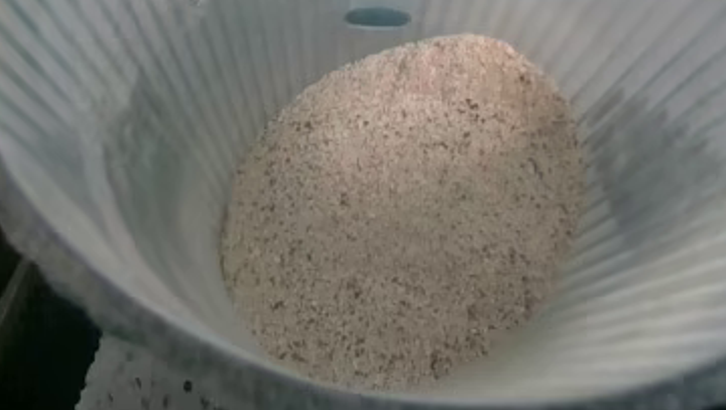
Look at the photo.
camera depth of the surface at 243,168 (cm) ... 14.8
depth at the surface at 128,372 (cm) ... 14.1
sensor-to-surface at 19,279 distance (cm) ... 7.8
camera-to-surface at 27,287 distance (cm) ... 7.8
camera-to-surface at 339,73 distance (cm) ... 15.2
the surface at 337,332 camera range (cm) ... 14.0
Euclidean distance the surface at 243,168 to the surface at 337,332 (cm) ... 4.2
